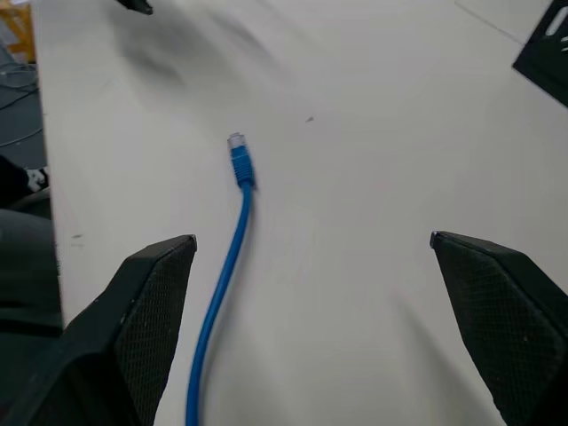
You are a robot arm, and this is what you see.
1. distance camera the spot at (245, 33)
12 in
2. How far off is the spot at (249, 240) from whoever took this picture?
7 in
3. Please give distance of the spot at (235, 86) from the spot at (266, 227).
5 in
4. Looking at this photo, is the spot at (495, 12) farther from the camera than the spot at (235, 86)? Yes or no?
Yes
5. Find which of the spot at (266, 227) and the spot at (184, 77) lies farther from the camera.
The spot at (184, 77)
